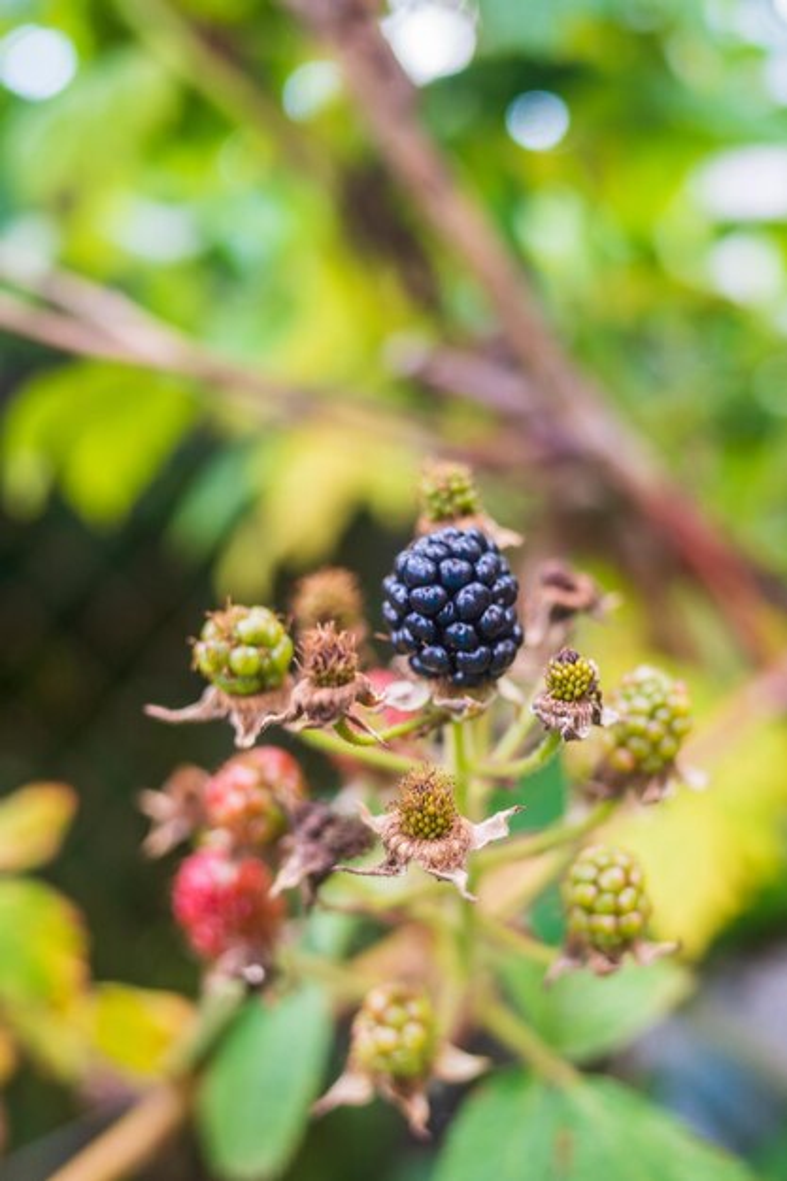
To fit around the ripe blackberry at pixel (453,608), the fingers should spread 19 millimetres.
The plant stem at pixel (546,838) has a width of 2 millimetres.
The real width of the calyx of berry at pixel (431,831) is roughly 15 millimetres.
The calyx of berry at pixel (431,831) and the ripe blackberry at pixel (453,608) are 26 millimetres apart.
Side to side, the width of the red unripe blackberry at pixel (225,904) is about 15 millimetres.
